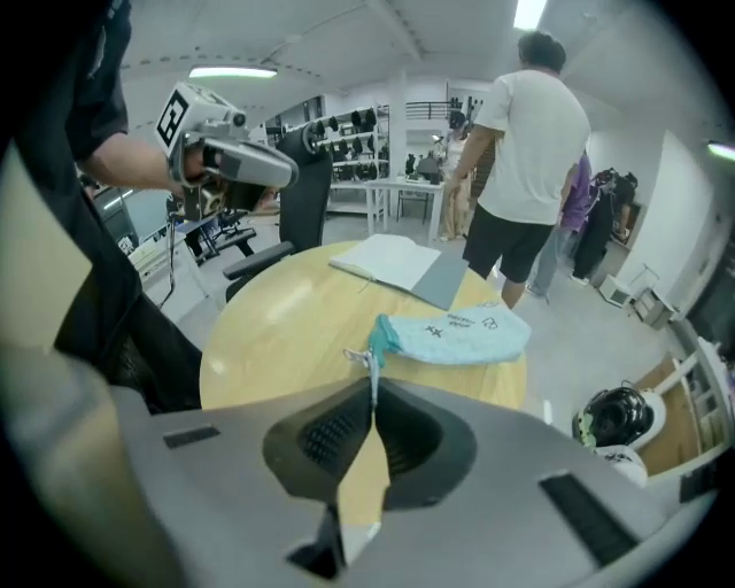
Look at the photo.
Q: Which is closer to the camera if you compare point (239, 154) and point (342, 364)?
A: That would be point (239, 154).
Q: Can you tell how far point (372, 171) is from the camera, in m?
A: Estimated at 2.51 m.
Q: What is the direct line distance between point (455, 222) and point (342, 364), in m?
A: They're about 2.60 m apart.
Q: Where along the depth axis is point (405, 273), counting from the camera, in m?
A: Depth: 0.38 m.
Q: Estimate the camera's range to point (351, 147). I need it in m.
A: The depth is 2.39 m.
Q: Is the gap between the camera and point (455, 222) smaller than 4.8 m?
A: Yes.
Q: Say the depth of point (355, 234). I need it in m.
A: Estimated at 2.57 m.
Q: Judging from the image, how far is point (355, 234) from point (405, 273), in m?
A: Estimated: 2.37 m.
